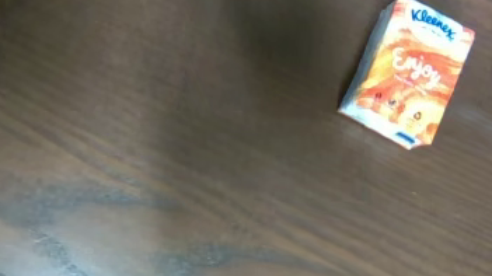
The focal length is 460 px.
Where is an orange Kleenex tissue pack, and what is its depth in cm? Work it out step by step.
Location: (395, 101)
Endpoints: (381, 134), (435, 12)
Span in the image = √((435 - 381)² + (134 - 12)²) = 133 px
Real span ≈ 7.4 cm
Depth = focal length · real span / span in the image = 460 · 7.4 / 133 = 25.6 cm
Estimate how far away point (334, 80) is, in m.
0.279
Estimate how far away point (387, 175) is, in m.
0.276
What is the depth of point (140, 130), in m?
0.268
